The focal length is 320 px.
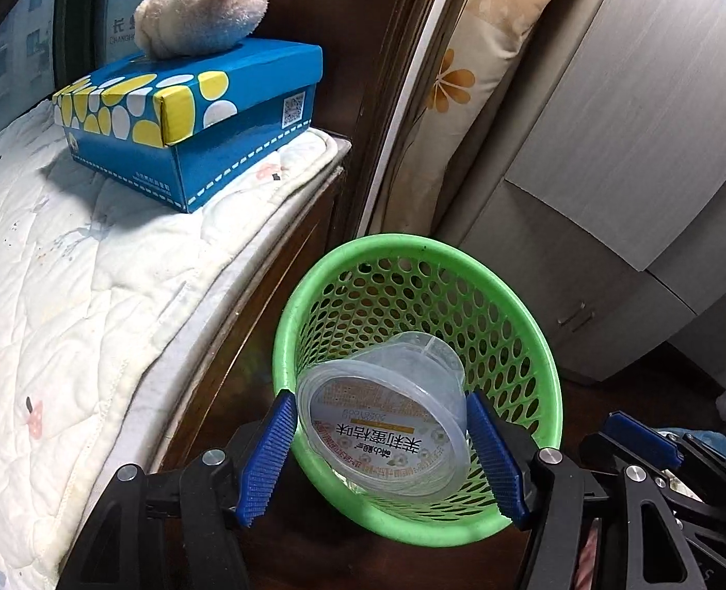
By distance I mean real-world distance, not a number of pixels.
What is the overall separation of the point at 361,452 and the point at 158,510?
0.08 meters

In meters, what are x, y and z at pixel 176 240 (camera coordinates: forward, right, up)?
(0.169, -0.114, 0.034)

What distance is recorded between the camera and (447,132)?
531 mm

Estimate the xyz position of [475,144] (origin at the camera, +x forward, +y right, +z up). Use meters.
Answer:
(0.670, 0.264, 0.367)

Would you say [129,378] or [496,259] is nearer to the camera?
[129,378]

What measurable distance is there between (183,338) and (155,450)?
0.06 m

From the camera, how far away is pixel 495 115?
607mm

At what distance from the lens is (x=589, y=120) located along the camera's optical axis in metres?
0.34

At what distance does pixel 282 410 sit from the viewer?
10.1cm

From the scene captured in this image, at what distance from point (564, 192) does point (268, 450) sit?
56.6cm

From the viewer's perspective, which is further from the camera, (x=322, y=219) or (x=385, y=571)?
(x=385, y=571)

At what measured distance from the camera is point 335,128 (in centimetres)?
28.5

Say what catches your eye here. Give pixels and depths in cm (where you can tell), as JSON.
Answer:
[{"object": "clear plastic cup", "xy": [386, 427]}, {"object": "blue tissue box", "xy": [194, 117], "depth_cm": 13.6}, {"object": "quilted mattress", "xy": [71, 299]}, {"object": "plush toy", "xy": [206, 9]}]

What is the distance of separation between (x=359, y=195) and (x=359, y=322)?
15.5 centimetres

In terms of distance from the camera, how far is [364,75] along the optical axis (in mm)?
236

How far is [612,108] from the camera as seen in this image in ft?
1.00

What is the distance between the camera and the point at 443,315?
0.36m

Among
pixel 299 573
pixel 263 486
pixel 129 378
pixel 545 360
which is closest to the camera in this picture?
pixel 263 486
